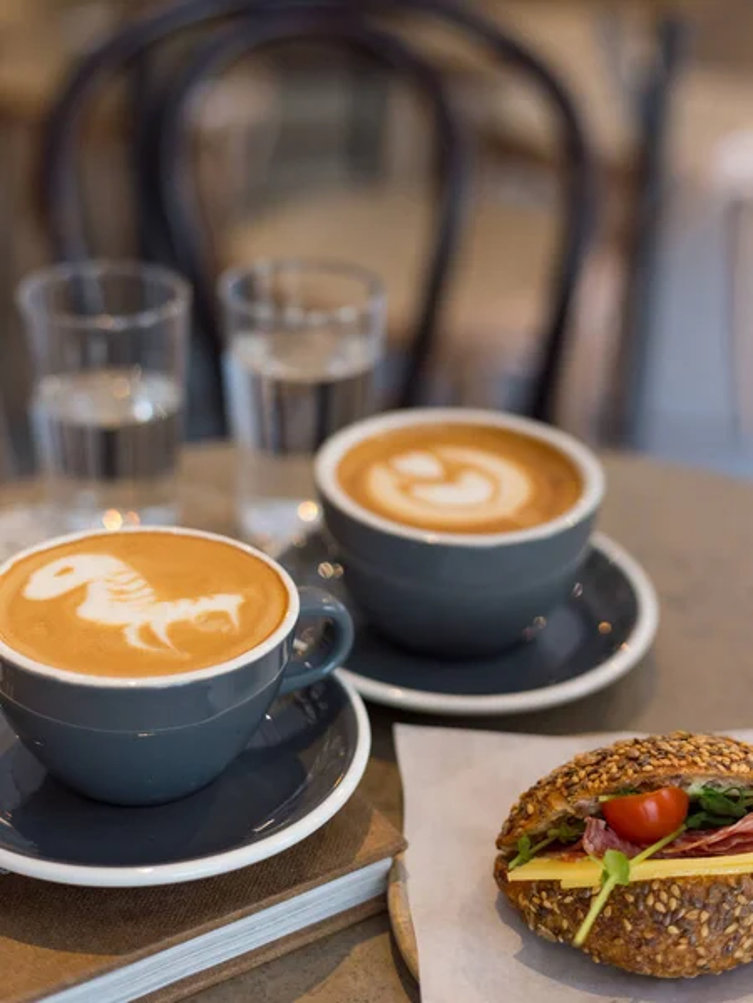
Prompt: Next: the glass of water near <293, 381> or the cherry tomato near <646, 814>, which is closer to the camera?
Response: The cherry tomato is closer to the camera.

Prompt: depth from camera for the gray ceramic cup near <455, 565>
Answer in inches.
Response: It's 27.8in away.

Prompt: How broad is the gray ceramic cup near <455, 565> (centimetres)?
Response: roughly 9.5cm

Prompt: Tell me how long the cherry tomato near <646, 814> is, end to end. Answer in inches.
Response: Approximately 1.0in.

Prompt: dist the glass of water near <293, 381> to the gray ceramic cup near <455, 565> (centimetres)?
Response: Somewhere around 18.2cm.

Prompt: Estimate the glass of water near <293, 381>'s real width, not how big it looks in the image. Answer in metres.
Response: About 0.067m across.

